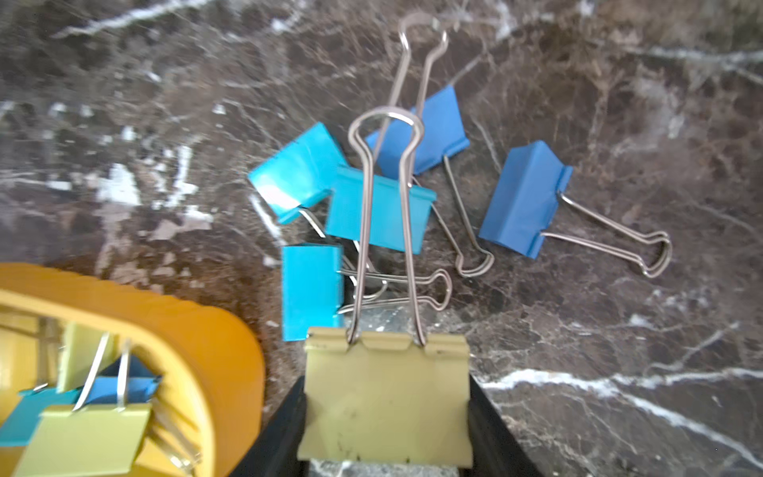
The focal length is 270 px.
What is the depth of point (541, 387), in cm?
15.8
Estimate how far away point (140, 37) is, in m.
0.18
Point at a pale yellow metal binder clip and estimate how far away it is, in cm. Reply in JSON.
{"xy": [385, 386], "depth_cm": 7.9}
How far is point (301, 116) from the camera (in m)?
0.17
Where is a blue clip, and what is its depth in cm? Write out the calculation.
Position in the image: (292, 181)
Endpoints: (265, 200), (338, 147)
Apparent size = √((338 − 265)² + (200 − 147)²) = 90 px
Real size ≈ 5.1 cm
Distance from the camera = focal length × real size ÷ apparent size = 270 × 5.1 ÷ 90 = 15.3 cm
